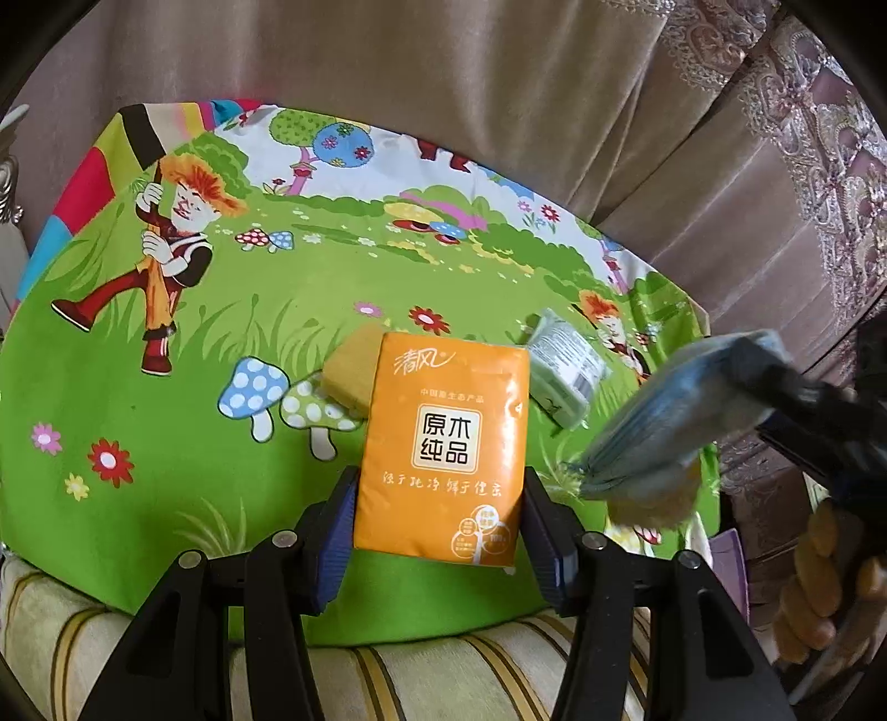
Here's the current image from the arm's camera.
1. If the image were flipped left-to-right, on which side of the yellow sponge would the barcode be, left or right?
Left
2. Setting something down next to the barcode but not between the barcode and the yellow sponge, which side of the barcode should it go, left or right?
Right
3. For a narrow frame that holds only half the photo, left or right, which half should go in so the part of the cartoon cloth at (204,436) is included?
Left
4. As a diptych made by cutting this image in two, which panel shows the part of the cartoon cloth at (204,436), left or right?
Left
